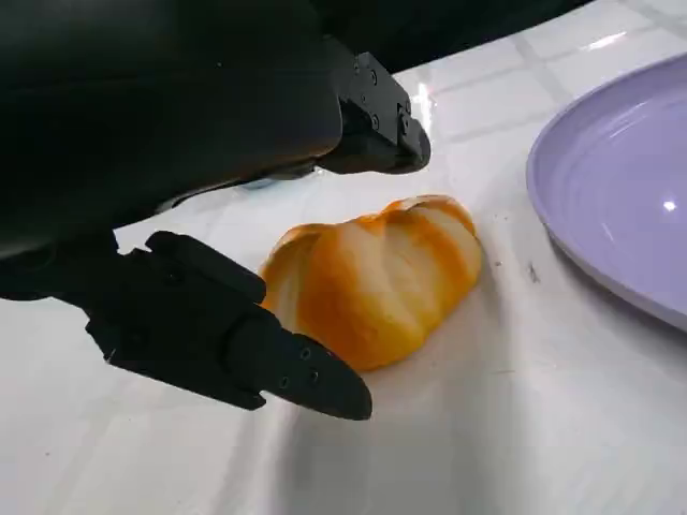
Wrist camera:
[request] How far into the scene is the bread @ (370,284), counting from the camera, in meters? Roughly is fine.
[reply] 0.16 meters
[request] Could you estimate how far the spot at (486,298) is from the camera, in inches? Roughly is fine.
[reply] 7 inches
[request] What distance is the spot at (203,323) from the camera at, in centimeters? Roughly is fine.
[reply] 9 centimeters
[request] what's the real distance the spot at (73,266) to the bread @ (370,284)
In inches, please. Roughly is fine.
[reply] 4 inches
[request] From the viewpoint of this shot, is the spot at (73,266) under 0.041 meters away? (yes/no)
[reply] no
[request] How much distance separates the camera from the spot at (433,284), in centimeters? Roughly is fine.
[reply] 17 centimeters
